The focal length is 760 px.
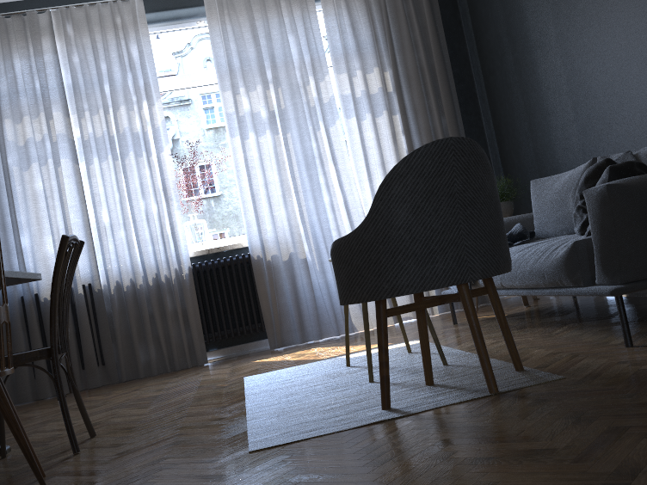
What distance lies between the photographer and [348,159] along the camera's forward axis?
5845mm

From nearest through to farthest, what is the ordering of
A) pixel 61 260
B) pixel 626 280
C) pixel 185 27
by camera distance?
pixel 626 280
pixel 61 260
pixel 185 27

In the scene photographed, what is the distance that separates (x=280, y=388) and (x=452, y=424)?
1526 mm

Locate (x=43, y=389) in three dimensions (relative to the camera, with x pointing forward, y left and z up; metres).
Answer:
(5.50, 1.96, -1.03)

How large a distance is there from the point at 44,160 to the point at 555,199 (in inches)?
143

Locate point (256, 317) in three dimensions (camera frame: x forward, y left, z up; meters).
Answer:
(5.73, 0.49, -0.56)

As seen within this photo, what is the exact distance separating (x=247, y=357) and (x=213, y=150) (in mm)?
1707

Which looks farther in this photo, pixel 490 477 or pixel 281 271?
pixel 281 271

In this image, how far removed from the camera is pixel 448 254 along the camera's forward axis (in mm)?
2359

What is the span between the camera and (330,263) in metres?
5.73

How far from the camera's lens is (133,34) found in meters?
5.76

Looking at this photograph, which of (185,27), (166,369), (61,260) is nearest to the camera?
(61,260)

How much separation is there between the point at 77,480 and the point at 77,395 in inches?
32.5

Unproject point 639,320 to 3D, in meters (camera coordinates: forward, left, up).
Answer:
(3.30, -1.39, -0.34)

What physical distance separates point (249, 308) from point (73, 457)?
309 centimetres

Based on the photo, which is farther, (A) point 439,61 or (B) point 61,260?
(A) point 439,61

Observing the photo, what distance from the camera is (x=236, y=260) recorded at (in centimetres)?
577

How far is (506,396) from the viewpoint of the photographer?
228 centimetres

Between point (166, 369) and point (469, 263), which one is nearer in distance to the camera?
point (469, 263)

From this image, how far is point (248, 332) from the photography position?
18.9ft

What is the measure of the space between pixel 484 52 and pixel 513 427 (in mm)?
4495

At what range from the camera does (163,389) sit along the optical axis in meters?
4.54

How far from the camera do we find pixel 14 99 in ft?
18.4
